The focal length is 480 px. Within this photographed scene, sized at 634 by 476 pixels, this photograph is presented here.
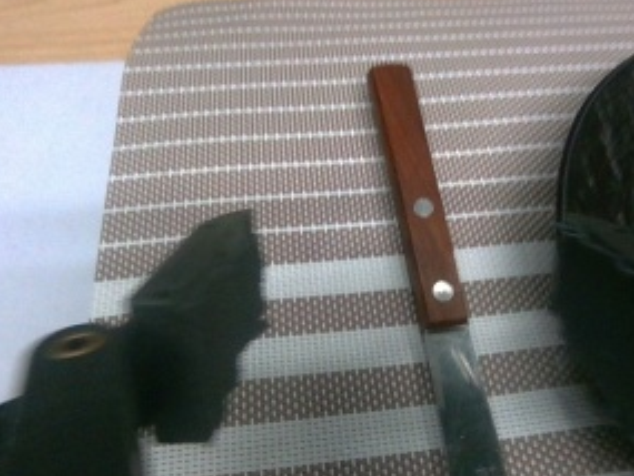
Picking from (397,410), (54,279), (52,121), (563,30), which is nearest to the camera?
(397,410)

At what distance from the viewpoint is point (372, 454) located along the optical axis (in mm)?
124

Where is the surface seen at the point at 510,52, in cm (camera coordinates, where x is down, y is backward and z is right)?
(-7.8, -19.5, 8.2)

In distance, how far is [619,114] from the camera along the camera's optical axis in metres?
0.15

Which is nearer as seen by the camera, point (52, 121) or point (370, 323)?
point (370, 323)

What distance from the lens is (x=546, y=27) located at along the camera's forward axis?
207mm

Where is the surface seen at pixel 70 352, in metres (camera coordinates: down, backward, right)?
(0.016, -0.071, -0.034)

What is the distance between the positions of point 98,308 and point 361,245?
0.08 meters

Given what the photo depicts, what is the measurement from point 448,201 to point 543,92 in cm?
6.8

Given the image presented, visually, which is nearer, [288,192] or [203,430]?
[203,430]

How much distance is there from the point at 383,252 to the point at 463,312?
32 millimetres

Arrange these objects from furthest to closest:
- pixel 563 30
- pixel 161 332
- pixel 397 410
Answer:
pixel 563 30 → pixel 397 410 → pixel 161 332

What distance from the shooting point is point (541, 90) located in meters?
0.18

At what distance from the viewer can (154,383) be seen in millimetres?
76

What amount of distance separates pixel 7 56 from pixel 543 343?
24.9cm

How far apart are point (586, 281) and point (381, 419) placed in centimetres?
6.7

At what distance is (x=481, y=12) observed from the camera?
218mm

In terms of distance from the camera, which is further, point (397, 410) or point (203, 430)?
point (397, 410)

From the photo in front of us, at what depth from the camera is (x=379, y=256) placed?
150 millimetres

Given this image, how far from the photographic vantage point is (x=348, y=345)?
13.7 centimetres

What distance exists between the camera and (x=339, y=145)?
0.565 feet

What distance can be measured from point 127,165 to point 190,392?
116mm

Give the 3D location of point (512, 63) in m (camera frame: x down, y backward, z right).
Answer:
(-0.072, -0.190, 0.081)
